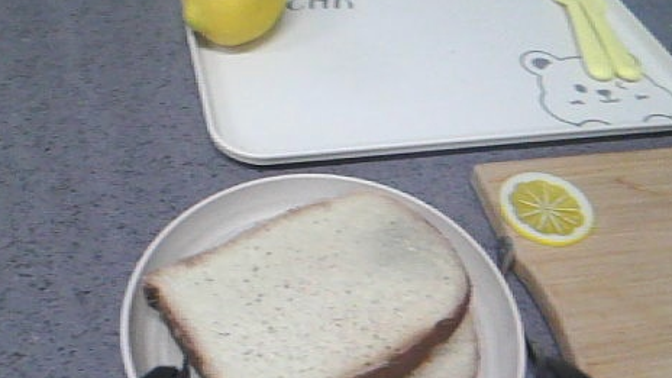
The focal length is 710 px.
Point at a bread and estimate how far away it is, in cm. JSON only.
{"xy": [316, 309], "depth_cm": 33.0}
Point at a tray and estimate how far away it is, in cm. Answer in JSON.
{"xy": [425, 45], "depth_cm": 57.3}
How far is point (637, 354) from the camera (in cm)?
37.8
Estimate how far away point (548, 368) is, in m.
0.105
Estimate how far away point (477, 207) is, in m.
0.460
